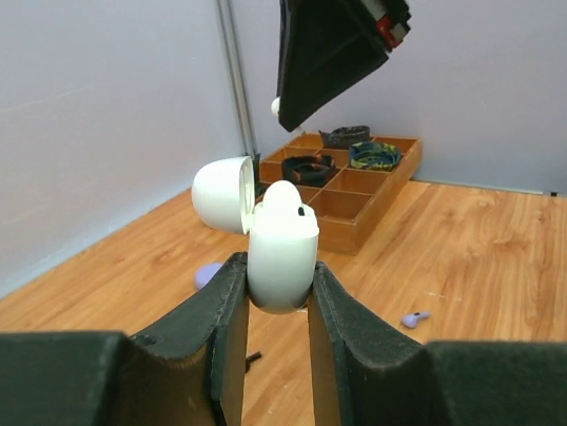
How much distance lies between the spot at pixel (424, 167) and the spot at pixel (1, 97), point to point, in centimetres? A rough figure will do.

About 72 cm

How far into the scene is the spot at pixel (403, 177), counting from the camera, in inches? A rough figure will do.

About 28 in

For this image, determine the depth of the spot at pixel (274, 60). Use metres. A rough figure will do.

About 0.89 m

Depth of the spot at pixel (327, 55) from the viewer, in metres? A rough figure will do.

About 0.25 m

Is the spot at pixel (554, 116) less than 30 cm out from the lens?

Nope

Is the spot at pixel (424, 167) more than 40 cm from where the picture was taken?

Yep

